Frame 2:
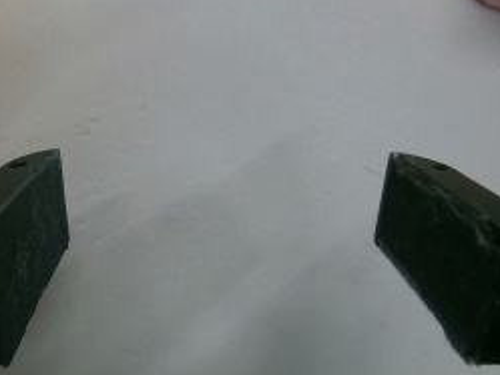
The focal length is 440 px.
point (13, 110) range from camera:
11.8cm
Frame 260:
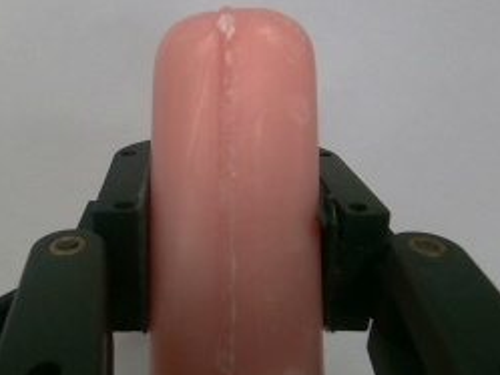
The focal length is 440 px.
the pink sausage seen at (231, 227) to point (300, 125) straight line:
2.3cm
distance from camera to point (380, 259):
8.3cm
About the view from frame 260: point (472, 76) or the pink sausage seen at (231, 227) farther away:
point (472, 76)
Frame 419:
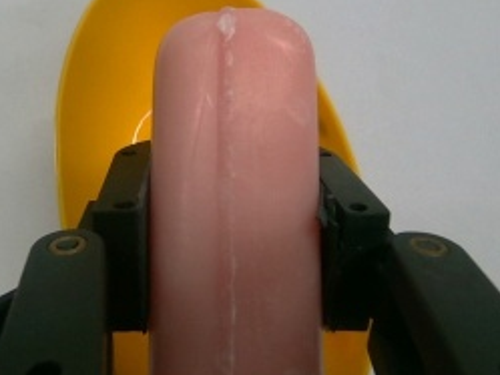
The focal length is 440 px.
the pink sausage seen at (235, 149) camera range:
7.8cm
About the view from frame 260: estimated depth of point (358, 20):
18.7cm
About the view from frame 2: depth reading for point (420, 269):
9.4cm
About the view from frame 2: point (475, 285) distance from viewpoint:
7.9cm
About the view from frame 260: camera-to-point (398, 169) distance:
17.9cm
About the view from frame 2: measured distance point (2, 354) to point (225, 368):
5.8cm
